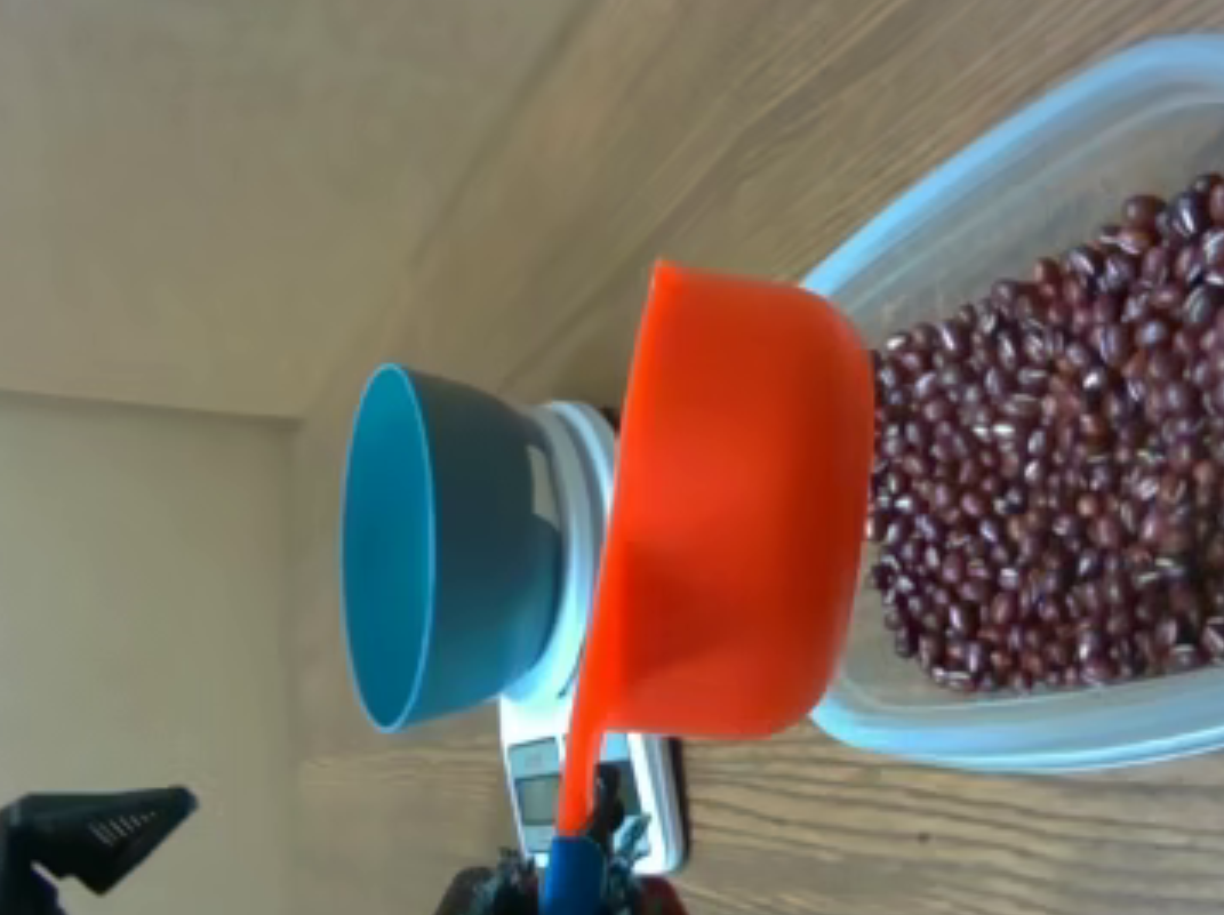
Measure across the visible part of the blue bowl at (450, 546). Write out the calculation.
Real size: about 14.0 cm
Opposite edges: (452, 382), (452, 711)
Size in the image = 711 - 382 = 329 px
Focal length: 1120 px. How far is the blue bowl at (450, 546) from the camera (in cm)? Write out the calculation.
Depth = focal length * real size / size in the image = 1120 * 14.0 / 329 = 47.7 cm
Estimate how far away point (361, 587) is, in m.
0.581
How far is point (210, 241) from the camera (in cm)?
83.0
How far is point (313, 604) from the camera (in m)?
1.156
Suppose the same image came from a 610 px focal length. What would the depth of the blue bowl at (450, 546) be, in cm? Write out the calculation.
Depth = focal length * real size / size in the image = 610 * 14.0 / 329 = 26.0 cm
